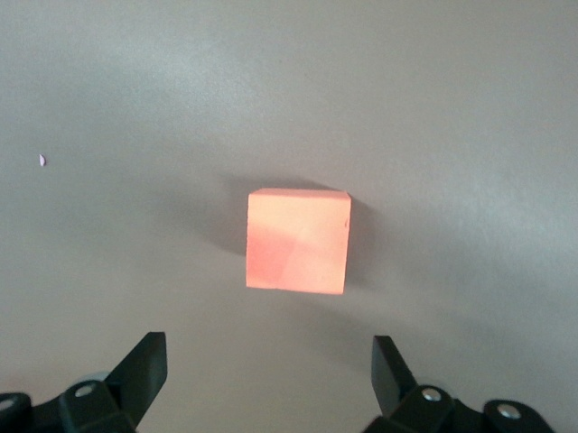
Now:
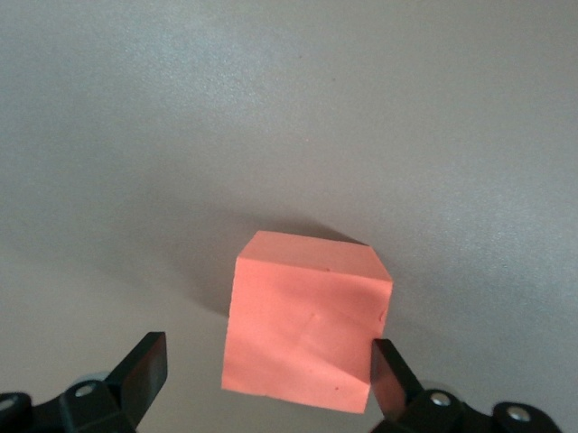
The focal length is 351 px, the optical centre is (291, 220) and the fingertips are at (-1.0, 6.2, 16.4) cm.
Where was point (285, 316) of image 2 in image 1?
[284, 230]
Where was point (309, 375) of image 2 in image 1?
[303, 269]
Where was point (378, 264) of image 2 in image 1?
[345, 195]
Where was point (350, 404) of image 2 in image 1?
[333, 286]
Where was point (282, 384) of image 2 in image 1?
[286, 278]
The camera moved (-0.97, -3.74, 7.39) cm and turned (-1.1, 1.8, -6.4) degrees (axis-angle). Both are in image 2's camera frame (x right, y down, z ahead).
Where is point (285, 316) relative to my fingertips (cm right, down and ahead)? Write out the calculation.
Match in image 1: (284, 230)
Lens distortion: small
With the camera's turn undone = (284, 230) rotated by (1.1, -1.8, 6.4) degrees = (272, 222)
Disparity in y = 222 - 316 = -94 px
Pixels from centre = 222 - 220 = 2 px
Depth = (focal length * move down - pixels from centre * move ahead) / disparity = (351 * (-3.74) - 2 * 7.39) / (-94) = (-1312.74 - 14.78) / (-94) = -1327.52 / (-94) = 14.1 cm
Right of the camera = (x - centre x) * depth / focal length = (285 - 291) * 14.1 / 351 = -0.2 cm
Down from the camera = (y - centre y) * depth / focal length = (316 - 220) * 14.1 / 351 = 3.9 cm
Offset = (right, down, depth) - fingertips = (-0.2, 3.9, 14.1) - (-1.0, 6.2, 16.4) = (0.8, -2.3, -2.3) cm
Would the fingertips close on that exact spot? no
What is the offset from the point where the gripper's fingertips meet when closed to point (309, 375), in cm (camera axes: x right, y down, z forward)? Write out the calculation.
Match in image 1: (303, 269)
Lens distortion: small
With the camera's turn undone = (303, 269) rotated by (1.1, -1.8, 6.4) degrees = (287, 263)
Disparity in y = 263 - 375 = -112 px
Pixels from centre = 263 - 220 = 43 px
Depth = (focal length * move down - pixels from centre * move ahead) / disparity = (351 * (-3.74) - 43 * 7.39) / (-112) = (-1312.74 - 317.77) / (-112) = -1630.51 / (-112) = 14.6 cm
Right of the camera = (x - centre x) * depth / focal length = (309 - 291) * 14.6 / 351 = 0.7 cm
Down from the camera = (y - centre y) * depth / focal length = (375 - 220) * 14.6 / 351 = 6.4 cm
Offset = (right, down, depth) - fingertips = (0.7, 6.4, 14.6) - (-1.0, 6.2, 16.4) = (1.7, 0.2, -1.8) cm
Would the fingertips close on that exact spot? yes
